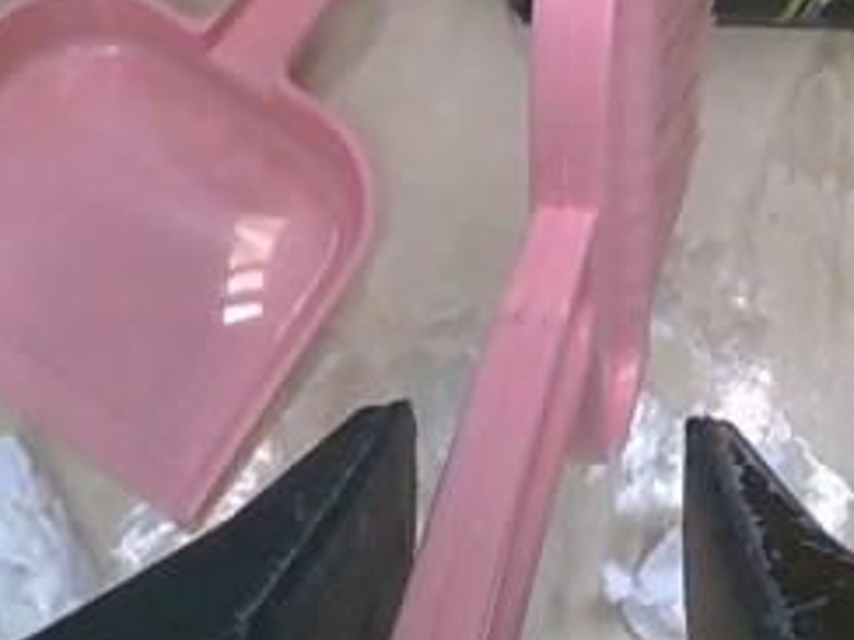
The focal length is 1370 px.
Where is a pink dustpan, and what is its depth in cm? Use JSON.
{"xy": [113, 222], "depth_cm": 42.8}
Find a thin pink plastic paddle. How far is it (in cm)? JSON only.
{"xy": [617, 36], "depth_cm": 17.6}
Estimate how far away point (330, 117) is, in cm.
42.3
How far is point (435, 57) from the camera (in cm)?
48.0
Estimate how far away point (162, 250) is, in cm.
42.8
